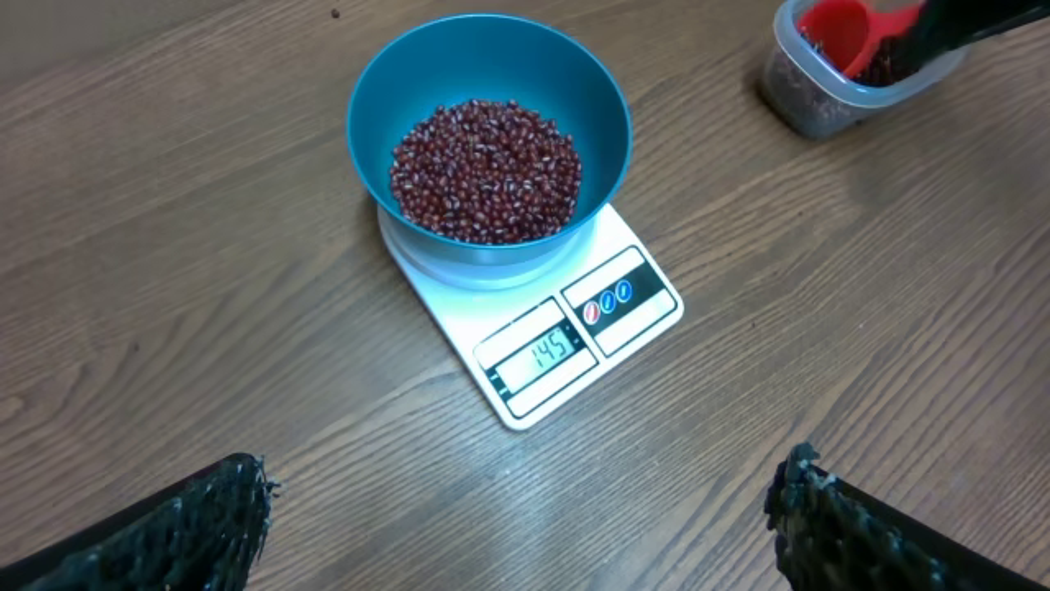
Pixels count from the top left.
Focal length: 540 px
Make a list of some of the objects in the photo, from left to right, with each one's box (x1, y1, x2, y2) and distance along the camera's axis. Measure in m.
- blue bowl: [346, 15, 632, 264], 0.355 m
- white digital kitchen scale: [379, 205, 682, 430], 0.352 m
- red bean: [389, 100, 582, 245], 0.351 m
- clear plastic container: [760, 0, 966, 138], 0.418 m

